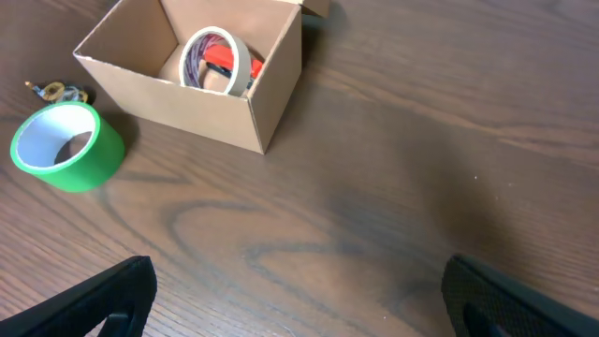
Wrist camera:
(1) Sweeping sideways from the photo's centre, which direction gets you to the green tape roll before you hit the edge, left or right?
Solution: left
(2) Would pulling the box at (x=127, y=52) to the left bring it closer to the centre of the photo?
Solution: no
